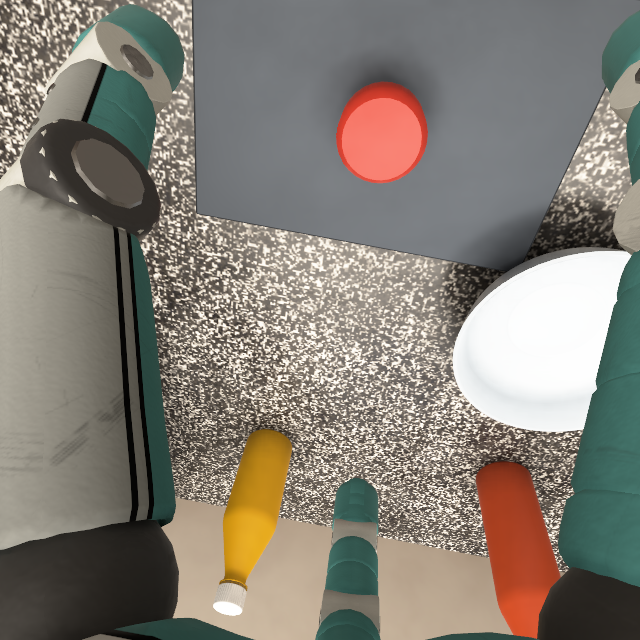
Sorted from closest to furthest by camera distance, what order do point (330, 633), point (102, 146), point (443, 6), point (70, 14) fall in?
point (102, 146), point (330, 633), point (443, 6), point (70, 14)

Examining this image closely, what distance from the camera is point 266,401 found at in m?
0.50

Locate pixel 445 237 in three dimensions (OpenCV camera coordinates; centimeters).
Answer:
(9.6, -6.3, 34.8)

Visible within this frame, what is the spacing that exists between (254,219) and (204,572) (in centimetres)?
178.7

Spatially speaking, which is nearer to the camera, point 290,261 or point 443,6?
point 443,6

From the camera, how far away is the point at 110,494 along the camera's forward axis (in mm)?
42

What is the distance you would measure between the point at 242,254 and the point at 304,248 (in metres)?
0.06

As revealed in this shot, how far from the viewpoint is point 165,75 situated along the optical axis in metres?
0.09

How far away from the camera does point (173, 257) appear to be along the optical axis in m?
0.40

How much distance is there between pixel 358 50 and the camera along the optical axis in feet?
0.93

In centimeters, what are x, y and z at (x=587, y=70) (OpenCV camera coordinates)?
(16.1, -15.0, 27.4)

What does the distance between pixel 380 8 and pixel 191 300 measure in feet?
0.92

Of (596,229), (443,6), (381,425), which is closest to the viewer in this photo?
(443,6)

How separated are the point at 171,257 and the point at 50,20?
182 mm

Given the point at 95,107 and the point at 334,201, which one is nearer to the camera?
the point at 95,107

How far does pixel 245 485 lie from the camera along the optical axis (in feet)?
1.52

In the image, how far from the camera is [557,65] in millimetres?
275

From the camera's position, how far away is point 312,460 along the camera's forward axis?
21.66 inches

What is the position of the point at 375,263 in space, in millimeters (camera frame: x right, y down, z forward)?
(47, -48, 384)

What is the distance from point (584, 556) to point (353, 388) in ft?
1.42

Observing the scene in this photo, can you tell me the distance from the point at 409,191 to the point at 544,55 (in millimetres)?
111

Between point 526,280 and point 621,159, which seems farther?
point 526,280

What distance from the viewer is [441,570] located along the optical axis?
6.190 feet
